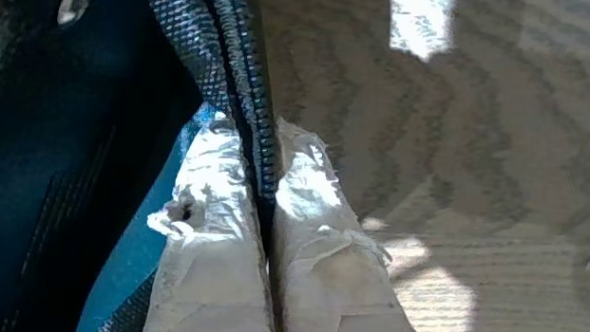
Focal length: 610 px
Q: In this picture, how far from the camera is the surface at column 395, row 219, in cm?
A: about 23.2 centimeters
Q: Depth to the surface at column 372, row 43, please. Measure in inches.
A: about 8.2 inches
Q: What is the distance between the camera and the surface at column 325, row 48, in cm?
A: about 20.9 centimeters
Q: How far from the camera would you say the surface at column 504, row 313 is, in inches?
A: about 9.5 inches
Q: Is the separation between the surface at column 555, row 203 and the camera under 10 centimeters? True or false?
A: false
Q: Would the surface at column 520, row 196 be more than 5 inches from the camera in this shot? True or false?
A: true
